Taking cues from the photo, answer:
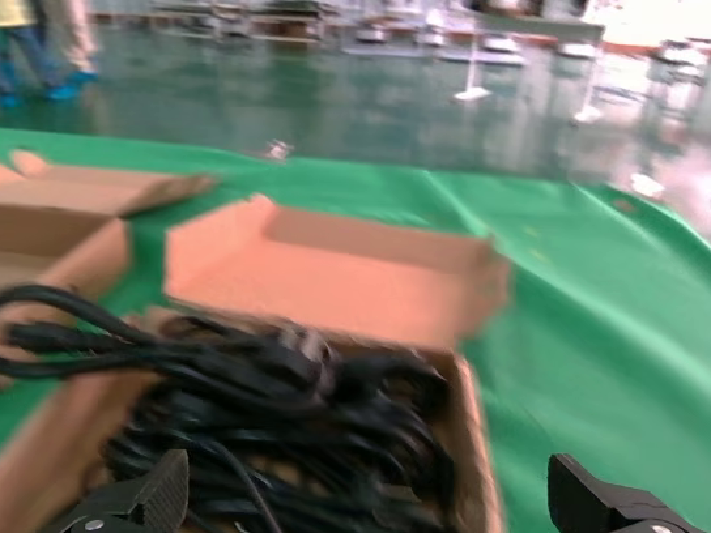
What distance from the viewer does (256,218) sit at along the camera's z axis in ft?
1.758

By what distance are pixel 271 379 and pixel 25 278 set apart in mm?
310

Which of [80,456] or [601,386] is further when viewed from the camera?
[601,386]

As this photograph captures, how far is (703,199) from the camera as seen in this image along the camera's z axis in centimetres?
222.7

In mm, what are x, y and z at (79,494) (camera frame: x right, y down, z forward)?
(-158, 130, 291)

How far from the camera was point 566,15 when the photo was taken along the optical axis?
2500mm

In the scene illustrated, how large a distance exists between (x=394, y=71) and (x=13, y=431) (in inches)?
155.58

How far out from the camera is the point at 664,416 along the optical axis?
35.0 centimetres

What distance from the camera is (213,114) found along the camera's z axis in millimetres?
3081

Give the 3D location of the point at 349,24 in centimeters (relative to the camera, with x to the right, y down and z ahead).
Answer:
(-5.3, -211.8, 441.2)

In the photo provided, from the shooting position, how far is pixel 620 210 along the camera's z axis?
617 mm

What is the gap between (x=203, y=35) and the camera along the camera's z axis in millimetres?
4785

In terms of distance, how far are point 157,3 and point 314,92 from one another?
8.249 feet

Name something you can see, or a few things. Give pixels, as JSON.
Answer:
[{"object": "cords", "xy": [285, 412]}]

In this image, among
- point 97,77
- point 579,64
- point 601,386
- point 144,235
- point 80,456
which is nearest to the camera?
point 80,456

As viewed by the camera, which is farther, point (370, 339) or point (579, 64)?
point (579, 64)

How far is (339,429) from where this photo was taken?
29.7 centimetres

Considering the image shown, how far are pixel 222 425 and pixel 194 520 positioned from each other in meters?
0.053
